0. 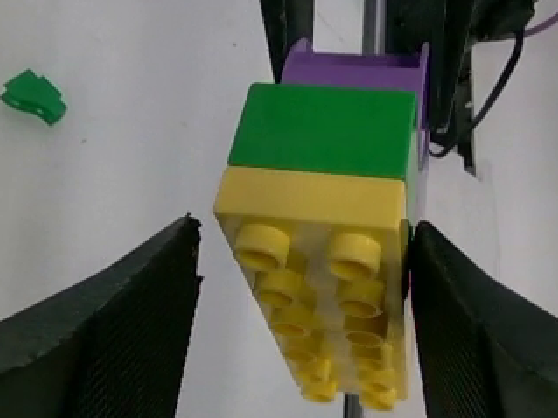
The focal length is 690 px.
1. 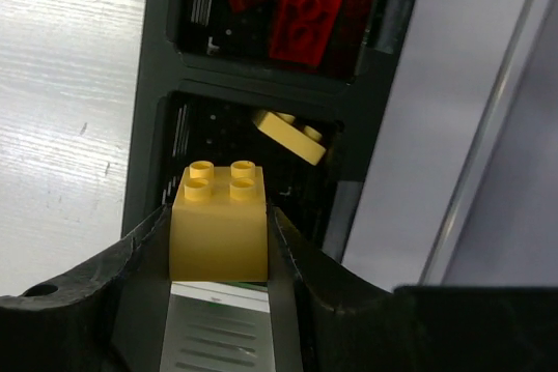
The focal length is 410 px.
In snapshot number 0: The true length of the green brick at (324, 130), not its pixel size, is 3 centimetres.
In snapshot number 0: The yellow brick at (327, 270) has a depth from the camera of 12 centimetres.
